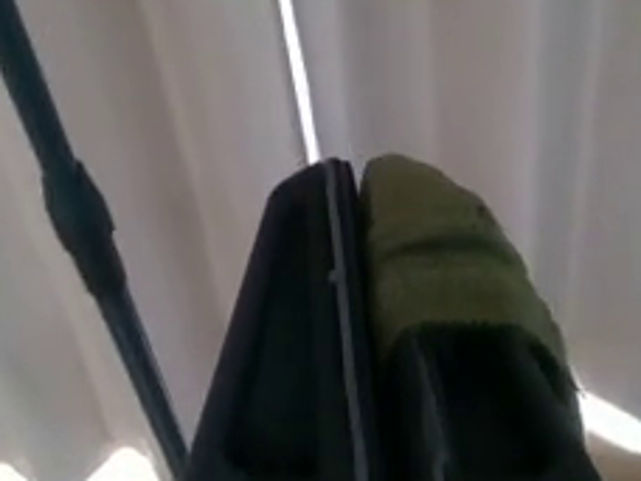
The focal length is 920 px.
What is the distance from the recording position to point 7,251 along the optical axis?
97.8 centimetres

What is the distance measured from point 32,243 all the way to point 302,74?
1.158 feet

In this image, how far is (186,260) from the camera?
3.201 feet

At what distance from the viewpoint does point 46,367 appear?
1126mm

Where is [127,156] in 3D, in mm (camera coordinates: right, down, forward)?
(-186, -81, 875)

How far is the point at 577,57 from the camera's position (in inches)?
32.27

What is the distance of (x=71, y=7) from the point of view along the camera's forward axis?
2.490ft

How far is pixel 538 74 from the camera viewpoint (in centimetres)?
83.3

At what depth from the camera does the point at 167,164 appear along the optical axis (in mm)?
878

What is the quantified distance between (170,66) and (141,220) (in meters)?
0.19

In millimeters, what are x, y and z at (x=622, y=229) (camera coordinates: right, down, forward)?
(307, -12, 961)

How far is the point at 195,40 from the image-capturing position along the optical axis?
0.79m

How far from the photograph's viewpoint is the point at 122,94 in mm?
820

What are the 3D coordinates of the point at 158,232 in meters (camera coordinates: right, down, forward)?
(-0.170, -0.009, 0.950)
